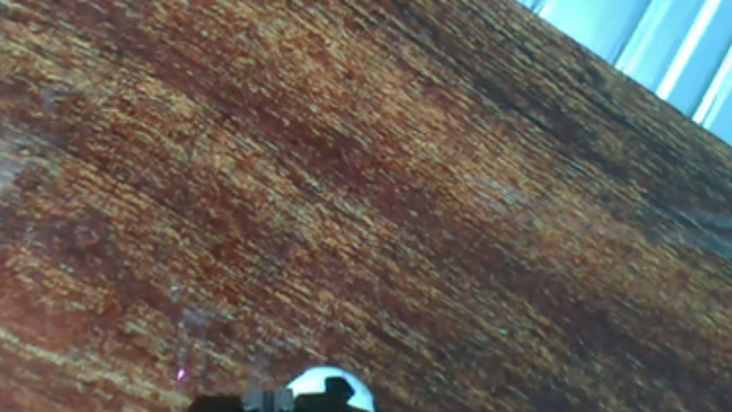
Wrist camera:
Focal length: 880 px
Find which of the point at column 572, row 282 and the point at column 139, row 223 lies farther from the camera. point at column 572, row 282
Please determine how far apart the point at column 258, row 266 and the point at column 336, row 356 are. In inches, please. 1.7
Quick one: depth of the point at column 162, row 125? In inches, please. 11.1
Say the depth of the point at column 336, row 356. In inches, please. 12.2
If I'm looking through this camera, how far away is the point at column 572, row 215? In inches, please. 13.1
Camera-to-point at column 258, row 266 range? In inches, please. 11.7
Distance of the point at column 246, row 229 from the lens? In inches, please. 11.6
